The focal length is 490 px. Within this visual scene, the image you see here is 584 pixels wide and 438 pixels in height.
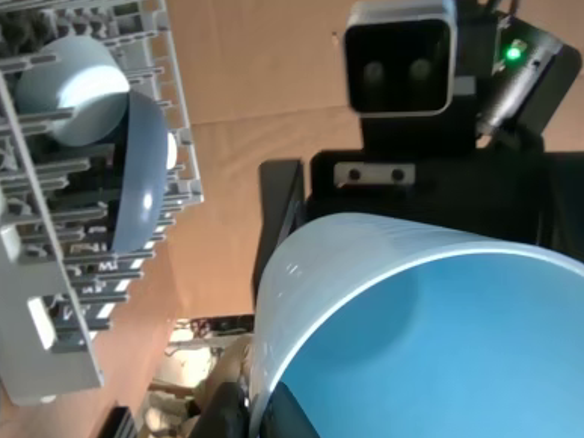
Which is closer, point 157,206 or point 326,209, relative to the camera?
point 326,209

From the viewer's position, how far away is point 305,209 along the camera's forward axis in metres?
0.238

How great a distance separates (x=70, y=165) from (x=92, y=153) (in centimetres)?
4.9

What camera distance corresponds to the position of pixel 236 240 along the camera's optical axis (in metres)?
0.964

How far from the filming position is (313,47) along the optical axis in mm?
824

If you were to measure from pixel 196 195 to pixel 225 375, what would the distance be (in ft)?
4.820

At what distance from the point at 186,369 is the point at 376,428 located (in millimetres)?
2474

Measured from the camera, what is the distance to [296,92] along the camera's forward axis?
0.853 metres

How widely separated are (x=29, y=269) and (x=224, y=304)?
2.096 ft

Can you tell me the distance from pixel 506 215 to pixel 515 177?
0.016m

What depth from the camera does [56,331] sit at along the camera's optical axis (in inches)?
17.41

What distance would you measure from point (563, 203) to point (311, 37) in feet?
2.290

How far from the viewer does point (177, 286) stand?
39.56 inches

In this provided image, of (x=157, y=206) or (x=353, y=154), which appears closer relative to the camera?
(x=353, y=154)

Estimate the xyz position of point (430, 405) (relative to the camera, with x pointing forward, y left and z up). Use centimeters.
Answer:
(13.3, -3.7, -5.0)

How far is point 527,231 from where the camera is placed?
21.4 cm

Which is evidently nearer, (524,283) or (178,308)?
(524,283)

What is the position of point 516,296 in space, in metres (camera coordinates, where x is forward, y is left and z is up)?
(0.115, -0.051, -0.018)

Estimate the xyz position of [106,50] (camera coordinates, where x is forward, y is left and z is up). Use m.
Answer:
(0.512, 0.199, 0.180)

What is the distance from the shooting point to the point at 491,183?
0.704 ft

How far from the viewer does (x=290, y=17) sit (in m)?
0.806

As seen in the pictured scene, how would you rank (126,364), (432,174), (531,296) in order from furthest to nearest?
(126,364), (432,174), (531,296)

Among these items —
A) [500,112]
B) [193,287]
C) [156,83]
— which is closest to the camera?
[500,112]
